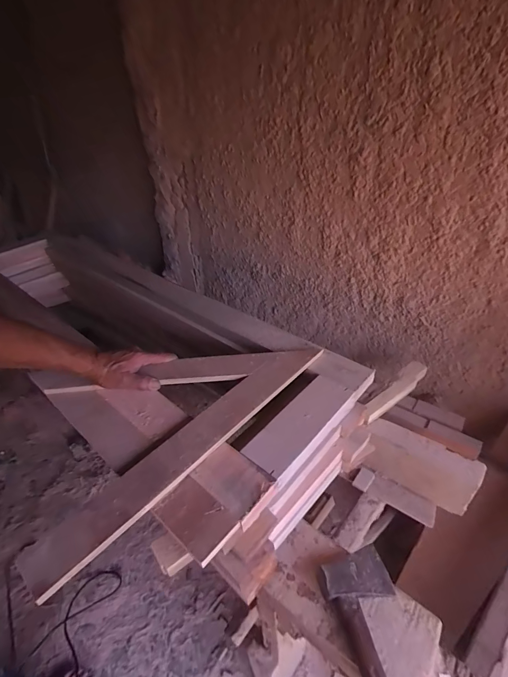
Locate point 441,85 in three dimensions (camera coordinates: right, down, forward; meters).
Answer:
(0.390, -0.528, 0.719)

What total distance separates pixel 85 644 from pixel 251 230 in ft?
4.52

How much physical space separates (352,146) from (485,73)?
0.928 ft

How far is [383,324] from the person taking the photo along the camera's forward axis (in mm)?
1039

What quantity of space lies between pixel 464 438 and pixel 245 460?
68.9 cm

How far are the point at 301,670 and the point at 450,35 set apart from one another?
1.58 m

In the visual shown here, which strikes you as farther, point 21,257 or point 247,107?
point 21,257

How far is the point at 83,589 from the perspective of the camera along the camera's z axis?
1142 mm

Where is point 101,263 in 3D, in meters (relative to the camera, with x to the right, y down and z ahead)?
(-0.462, -0.227, 1.046)

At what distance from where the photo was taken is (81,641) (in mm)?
1042

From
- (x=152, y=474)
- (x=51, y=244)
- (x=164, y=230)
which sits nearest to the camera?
(x=152, y=474)

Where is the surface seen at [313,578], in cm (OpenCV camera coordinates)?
(9.9, 40.1, 57.6)

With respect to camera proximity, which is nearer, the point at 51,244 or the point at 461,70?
the point at 461,70

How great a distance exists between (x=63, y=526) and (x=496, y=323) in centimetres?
97.7

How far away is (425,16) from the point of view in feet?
2.25

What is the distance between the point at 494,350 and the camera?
89.1 centimetres

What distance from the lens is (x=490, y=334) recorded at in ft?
2.88

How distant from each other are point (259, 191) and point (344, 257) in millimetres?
343

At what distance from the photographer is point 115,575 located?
1180 millimetres

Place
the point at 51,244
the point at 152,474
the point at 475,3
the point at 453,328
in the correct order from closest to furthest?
the point at 152,474, the point at 475,3, the point at 453,328, the point at 51,244

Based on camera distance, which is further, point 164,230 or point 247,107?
point 164,230

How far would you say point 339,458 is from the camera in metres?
0.63

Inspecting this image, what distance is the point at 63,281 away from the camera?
129.1cm
